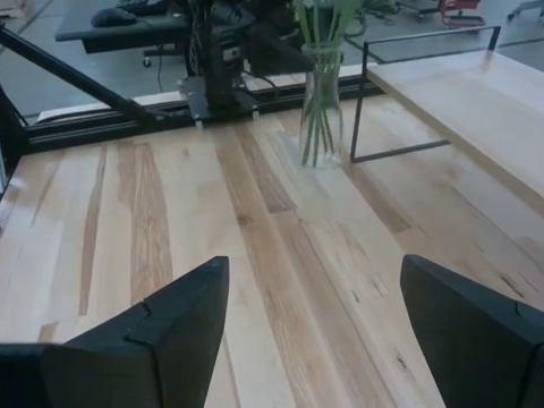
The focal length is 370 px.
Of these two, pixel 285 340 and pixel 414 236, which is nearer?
pixel 285 340

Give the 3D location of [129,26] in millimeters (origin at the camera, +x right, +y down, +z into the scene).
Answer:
(-393, -490, 1021)

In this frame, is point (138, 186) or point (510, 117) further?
point (138, 186)

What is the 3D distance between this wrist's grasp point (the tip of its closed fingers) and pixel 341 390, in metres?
0.249

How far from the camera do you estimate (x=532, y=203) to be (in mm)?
276

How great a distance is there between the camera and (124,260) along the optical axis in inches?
17.28

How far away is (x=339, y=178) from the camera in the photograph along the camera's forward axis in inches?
21.41

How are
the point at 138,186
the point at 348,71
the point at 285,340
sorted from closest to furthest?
the point at 285,340
the point at 138,186
the point at 348,71

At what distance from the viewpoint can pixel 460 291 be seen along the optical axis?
0.078 m

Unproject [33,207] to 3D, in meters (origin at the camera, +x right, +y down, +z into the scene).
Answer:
(-0.337, 0.006, 0.524)

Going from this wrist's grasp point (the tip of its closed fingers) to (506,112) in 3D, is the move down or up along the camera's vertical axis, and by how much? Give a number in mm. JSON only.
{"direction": "up", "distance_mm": 113}

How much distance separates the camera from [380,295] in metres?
0.382

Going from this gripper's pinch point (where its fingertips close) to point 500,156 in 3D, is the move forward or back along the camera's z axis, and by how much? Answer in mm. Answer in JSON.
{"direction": "forward", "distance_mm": 201}

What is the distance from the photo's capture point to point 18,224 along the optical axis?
49.5 centimetres

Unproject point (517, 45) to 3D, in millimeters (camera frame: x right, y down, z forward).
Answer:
(2276, -1467, 3330)

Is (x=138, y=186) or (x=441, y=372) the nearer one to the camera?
(x=441, y=372)

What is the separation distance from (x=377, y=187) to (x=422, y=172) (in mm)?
80

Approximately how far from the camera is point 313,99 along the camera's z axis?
46.8 centimetres

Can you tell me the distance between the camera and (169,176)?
569 millimetres

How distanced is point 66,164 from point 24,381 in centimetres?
65.7

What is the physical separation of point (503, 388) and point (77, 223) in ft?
1.712

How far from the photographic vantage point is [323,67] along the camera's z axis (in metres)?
0.436

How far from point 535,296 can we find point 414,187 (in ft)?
0.666

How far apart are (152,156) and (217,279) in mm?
565

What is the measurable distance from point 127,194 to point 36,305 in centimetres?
19.3

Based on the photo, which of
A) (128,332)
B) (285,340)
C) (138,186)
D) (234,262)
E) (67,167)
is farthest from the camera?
(67,167)

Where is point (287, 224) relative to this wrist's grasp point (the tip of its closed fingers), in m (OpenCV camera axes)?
(0.006, 0.008, 0.364)
